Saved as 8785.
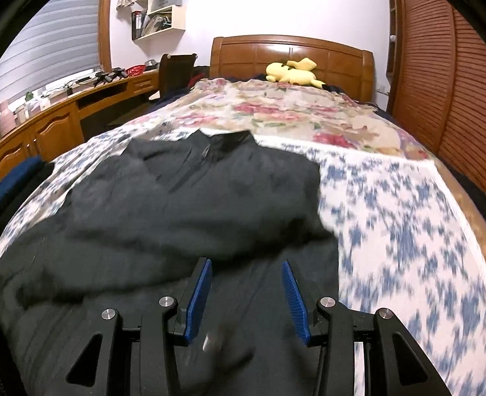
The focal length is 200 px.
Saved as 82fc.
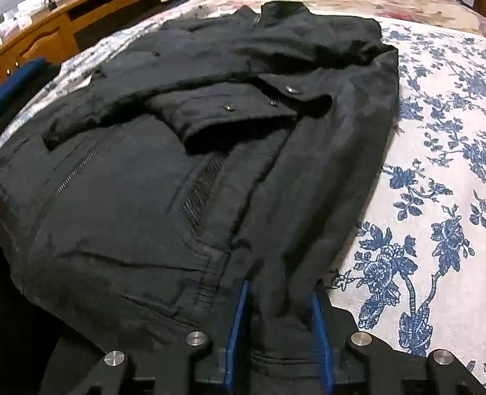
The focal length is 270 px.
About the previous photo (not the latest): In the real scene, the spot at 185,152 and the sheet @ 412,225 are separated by 43.8 cm, point to point.
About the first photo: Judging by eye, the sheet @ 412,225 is 23.1 cm from the camera.
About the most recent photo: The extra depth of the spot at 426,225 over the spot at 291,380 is 4.5 cm.
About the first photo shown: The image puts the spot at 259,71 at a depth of 146.2 cm.
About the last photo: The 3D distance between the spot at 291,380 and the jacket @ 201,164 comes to 15.0 cm.
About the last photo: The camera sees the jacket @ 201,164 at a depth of 19.6 cm.
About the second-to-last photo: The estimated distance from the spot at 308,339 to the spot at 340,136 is 58.4 cm.
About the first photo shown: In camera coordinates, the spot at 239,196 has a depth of 27.7 cm.
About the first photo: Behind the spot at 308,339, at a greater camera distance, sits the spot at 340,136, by 46.9 cm.
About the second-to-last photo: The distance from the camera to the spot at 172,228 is 22.4 cm.
